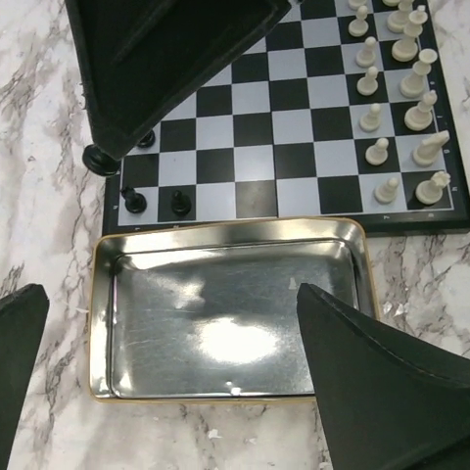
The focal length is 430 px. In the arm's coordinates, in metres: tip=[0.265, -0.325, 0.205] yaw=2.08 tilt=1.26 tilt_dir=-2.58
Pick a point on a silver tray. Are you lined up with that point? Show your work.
Silver tray: pixel (194, 328)
Spot straight below the gripper: (220, 354)
Error right in the image: about -0.019 m
Error up in the image: about 0.020 m
Image right, in the arm's axes = (cos(yaw), sin(yaw)) = (cos(2.08), sin(2.08)) = (-0.487, 0.873)
Image up, in the arm's axes = (-sin(yaw), cos(yaw)) = (-0.873, -0.487)
Move = error right * image right + error up * image up = -0.019 * (-0.487, 0.873) + 0.020 * (-0.873, -0.487) = (-0.008, -0.026) m
New position = tip + move = (0.265, -0.325) + (-0.008, -0.026) = (0.257, -0.351) m
Distance to move = sqrt((-0.008)^2 + (-0.026)^2) = 0.027 m
Lined up (within 0.02 m)? 0.027 >= 0.02, so no
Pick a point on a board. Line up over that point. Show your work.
Board: pixel (260, 146)
Spot straight below the gripper: (220, 354)
Error right in the image: about 0.041 m
Error up in the image: about 0.164 m
Image right, in the arm's axes = (cos(yaw), sin(yaw)) = (cos(2.08), sin(2.08)) = (-0.487, 0.873)
Image up, in the arm's axes = (-sin(yaw), cos(yaw)) = (-0.873, -0.487)
Move = error right * image right + error up * image up = 0.041 * (-0.487, 0.873) + 0.164 * (-0.873, -0.487) = (-0.163, -0.044) m
New position = tip + move = (0.265, -0.325) + (-0.163, -0.044) = (0.102, -0.369) m
Distance to move = sqrt((-0.163)^2 + (-0.044)^2) = 0.169 m
Lined up before the move (within 0.02 m)? 0.169 >= 0.02, so no
